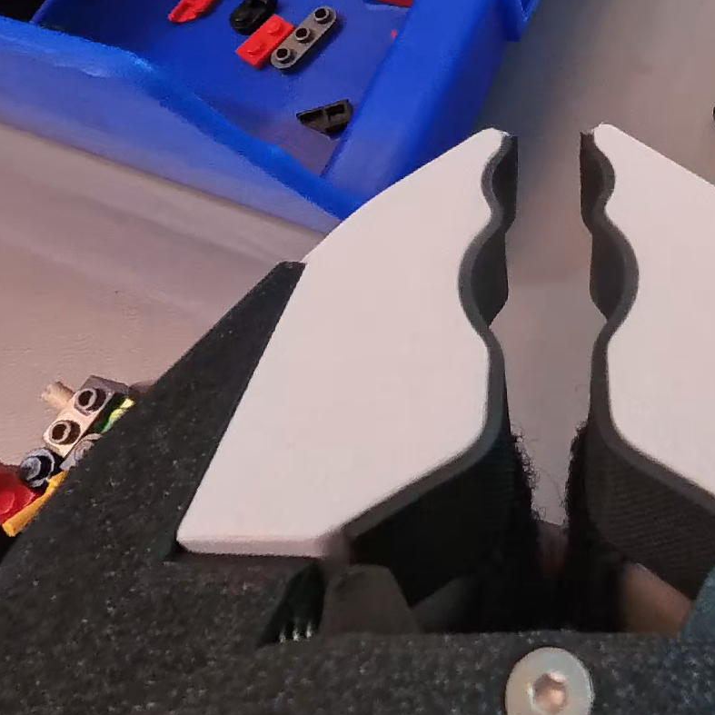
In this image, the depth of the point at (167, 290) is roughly 20.5 cm.
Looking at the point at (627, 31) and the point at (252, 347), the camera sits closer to the point at (252, 347).
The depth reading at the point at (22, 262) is 22.0 cm.
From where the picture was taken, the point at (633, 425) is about 7.2 cm away.
